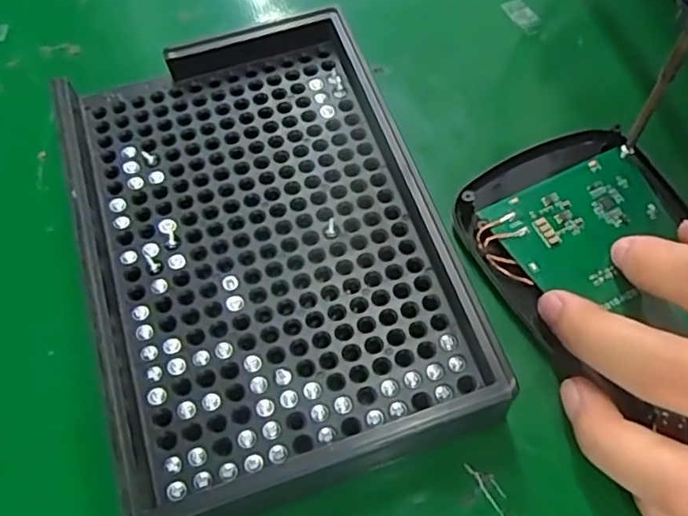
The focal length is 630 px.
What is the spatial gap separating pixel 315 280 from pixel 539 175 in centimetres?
7.7

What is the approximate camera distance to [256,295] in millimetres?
169

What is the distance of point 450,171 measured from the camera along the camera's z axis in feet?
0.65

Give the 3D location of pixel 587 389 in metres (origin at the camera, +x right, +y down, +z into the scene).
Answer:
(0.060, 0.033, 0.150)

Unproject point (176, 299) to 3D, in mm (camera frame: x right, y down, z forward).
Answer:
(-44, 11, 171)

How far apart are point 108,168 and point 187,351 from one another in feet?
0.21

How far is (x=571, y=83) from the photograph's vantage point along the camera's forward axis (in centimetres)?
21.6

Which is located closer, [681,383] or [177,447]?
[681,383]

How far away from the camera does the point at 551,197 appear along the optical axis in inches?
7.29

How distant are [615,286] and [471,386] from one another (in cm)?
5.3

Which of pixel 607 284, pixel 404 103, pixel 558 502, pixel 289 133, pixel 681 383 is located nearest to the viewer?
pixel 681 383

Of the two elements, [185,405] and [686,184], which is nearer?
[185,405]

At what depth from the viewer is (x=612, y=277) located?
17.1cm

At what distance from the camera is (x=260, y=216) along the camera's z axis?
0.18 m

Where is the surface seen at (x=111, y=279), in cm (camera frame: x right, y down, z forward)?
(-6.2, 0.6, 17.6)

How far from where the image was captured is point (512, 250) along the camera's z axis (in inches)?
7.05

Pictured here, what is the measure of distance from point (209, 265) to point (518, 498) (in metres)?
0.10

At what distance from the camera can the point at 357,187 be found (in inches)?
7.21

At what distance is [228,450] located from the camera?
0.15 meters

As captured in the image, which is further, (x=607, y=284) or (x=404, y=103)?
(x=404, y=103)

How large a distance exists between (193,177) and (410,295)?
74 millimetres

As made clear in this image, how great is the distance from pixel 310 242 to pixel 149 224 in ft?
0.15

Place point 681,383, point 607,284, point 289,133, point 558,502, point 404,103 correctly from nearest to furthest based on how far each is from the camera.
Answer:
point 681,383, point 558,502, point 607,284, point 289,133, point 404,103
